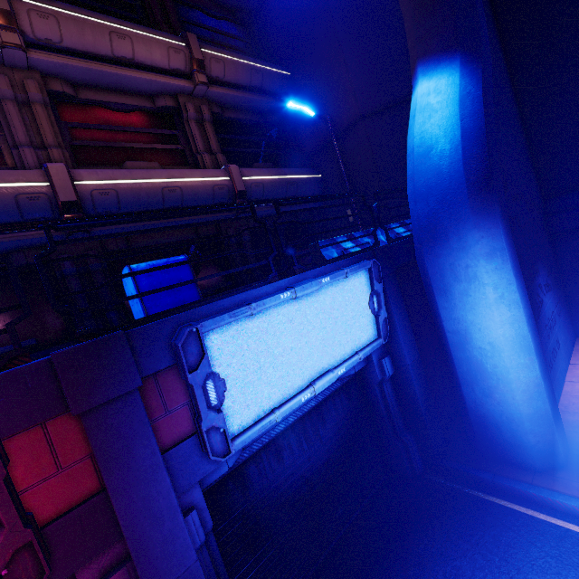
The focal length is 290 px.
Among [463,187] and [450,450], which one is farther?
[450,450]

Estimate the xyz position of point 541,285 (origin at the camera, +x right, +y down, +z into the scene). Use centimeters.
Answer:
(643, -10, 738)

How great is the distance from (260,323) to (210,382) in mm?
899

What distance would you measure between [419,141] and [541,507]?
694cm

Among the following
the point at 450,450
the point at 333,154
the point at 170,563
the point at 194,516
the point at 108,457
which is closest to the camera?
the point at 108,457

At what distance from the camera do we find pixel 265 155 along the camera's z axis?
13.1 m

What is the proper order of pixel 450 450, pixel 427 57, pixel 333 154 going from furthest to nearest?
pixel 333 154, pixel 427 57, pixel 450 450

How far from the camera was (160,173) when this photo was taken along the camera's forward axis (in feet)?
28.7

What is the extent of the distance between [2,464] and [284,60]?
633 inches

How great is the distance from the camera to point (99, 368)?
8.95 feet

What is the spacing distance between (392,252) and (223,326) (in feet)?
14.4

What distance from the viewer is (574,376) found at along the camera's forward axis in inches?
292

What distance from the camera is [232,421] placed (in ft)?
11.1

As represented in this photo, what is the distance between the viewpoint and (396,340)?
605 centimetres

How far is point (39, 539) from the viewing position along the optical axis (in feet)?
7.64

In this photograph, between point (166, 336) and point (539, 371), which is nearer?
point (166, 336)

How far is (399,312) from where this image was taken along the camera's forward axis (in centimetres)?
607

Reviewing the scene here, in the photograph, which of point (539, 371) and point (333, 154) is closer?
point (539, 371)

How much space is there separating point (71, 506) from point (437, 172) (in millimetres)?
7038

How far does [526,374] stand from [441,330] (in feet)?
4.88

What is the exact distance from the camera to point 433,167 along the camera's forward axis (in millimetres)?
5598

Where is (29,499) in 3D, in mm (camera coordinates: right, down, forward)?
(-2286, 1849, 2545)

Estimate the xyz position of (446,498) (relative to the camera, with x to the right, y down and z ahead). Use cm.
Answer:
(294, 392, 542)
